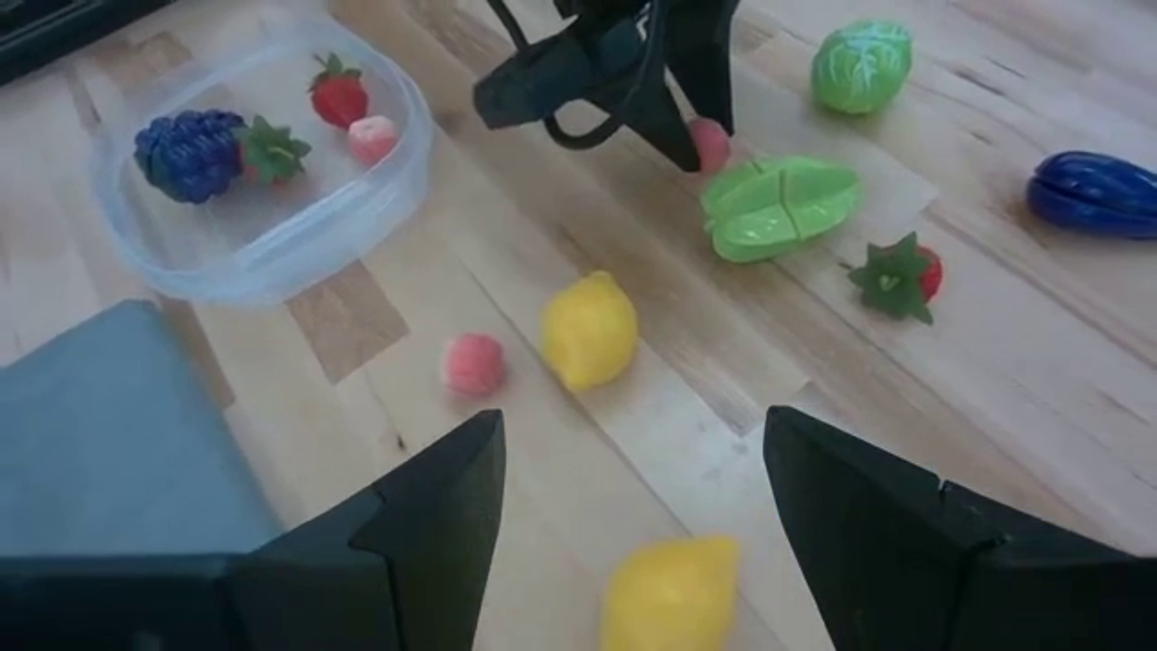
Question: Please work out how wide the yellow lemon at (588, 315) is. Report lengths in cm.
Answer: 4.5 cm

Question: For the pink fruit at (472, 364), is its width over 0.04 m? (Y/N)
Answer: N

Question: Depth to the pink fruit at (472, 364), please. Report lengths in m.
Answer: 0.265 m

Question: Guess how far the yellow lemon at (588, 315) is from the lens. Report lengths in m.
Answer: 0.252 m

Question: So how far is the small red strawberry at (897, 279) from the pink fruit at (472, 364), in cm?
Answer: 19.1 cm

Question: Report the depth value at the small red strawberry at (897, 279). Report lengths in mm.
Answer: 256 mm

